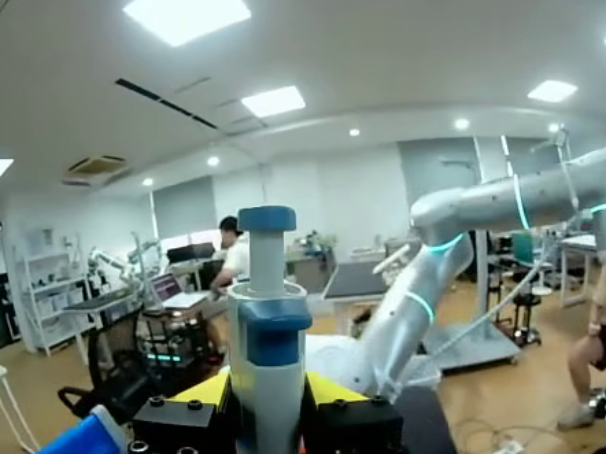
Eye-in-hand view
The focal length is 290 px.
Query: What's the range from the camera to the point at column 268, row 88?
[A] 2.74 m
[B] 5.12 m
[C] 1.47 m
[D] 9.53 m
Result: A
Query: Does the camera see the point at column 225, row 178 from a shorter distance than the point at column 192, row 67?
[A] Yes
[B] No
Result: B
Query: Let me know the depth of the point at column 44, row 136.
[A] 1.38 m
[B] 1.96 m
Result: B
Query: what is the distance from camera to the point at column 383, row 258 minus the distance to the point at column 383, row 277
[A] 0.50 m
[B] 0.29 m
[C] 1.55 m
[D] 0.88 m
Result: C
Query: What's the camera's distance to the point at column 50, row 354?
[A] 2.66 m
[B] 4.45 m
[C] 7.43 m
Result: A
